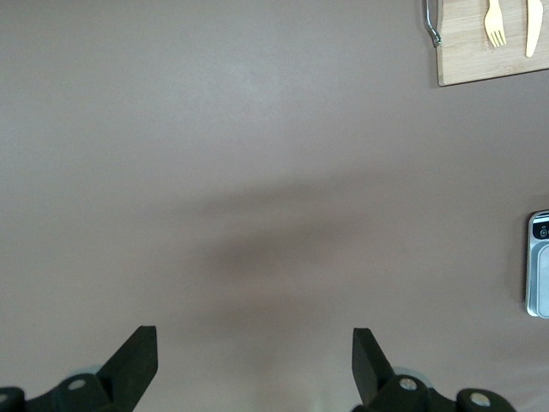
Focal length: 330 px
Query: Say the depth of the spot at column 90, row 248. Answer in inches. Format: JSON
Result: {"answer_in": 22.1}
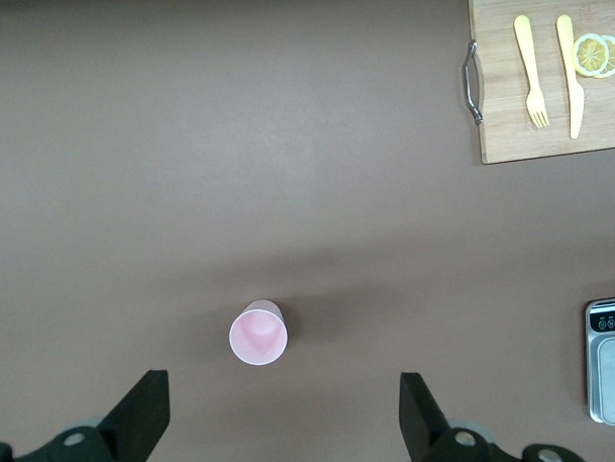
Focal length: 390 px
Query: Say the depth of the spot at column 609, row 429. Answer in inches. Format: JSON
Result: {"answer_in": 25.4}
